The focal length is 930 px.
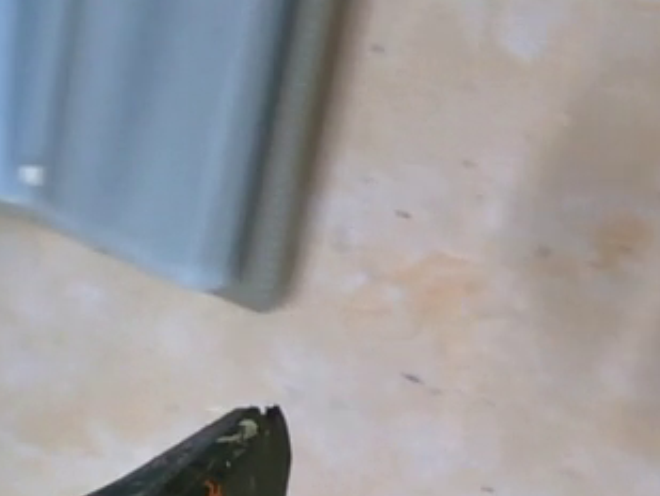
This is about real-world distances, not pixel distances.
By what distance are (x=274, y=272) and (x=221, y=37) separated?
6.2 centimetres

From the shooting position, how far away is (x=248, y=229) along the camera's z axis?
0.26m

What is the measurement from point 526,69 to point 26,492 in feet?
0.68

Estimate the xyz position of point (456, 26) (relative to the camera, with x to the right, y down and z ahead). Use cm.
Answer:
(3.1, -5.3, 22.3)

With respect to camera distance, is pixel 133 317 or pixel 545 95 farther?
pixel 133 317

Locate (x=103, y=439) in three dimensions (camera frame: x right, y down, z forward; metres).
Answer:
(-0.066, 0.058, 0.292)

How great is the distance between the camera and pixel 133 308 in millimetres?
278

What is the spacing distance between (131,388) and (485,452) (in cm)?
10.8

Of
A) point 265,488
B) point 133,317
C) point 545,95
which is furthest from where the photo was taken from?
point 133,317

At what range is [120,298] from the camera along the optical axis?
279mm

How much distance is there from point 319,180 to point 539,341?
0.07m

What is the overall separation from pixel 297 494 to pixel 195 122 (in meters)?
0.11

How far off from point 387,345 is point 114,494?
14.3 cm

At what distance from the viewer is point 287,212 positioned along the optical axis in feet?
0.83

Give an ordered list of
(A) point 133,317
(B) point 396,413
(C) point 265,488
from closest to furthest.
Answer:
(C) point 265,488
(B) point 396,413
(A) point 133,317

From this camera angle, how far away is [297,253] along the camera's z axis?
0.25 m

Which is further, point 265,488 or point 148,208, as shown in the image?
point 148,208

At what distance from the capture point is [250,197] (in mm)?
253

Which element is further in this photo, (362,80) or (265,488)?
(362,80)

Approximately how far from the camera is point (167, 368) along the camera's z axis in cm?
27.7

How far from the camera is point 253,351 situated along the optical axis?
0.26 metres

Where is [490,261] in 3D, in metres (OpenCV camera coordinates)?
(0.041, 0.003, 0.230)

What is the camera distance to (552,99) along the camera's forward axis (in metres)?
0.22
